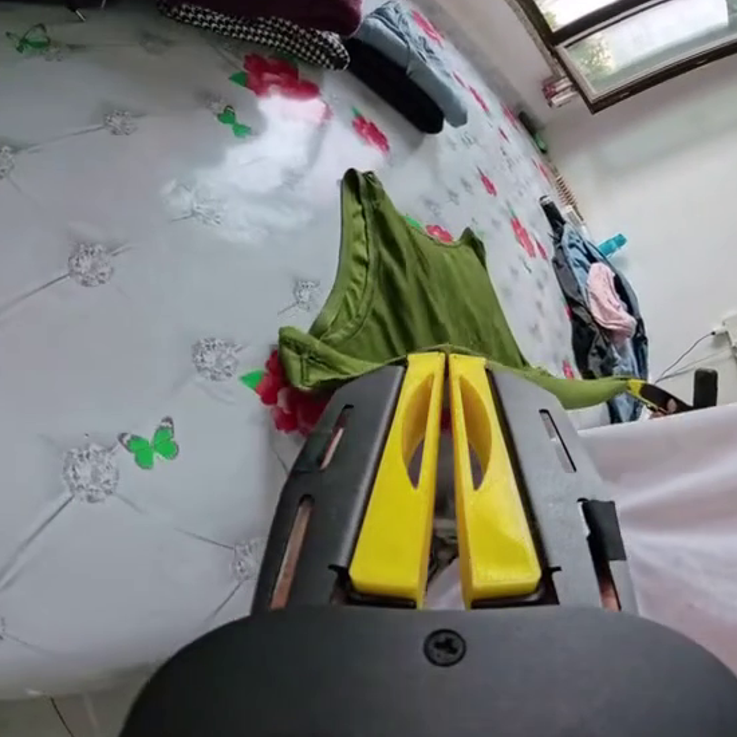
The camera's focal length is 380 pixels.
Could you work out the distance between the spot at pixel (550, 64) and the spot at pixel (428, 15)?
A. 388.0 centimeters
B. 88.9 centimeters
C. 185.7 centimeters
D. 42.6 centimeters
B.
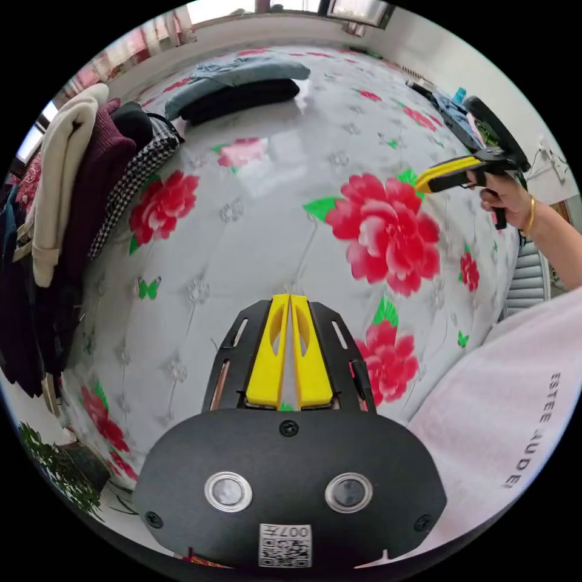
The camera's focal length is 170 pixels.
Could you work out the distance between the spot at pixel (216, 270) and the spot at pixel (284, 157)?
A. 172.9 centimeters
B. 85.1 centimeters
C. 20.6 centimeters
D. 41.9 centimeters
C.
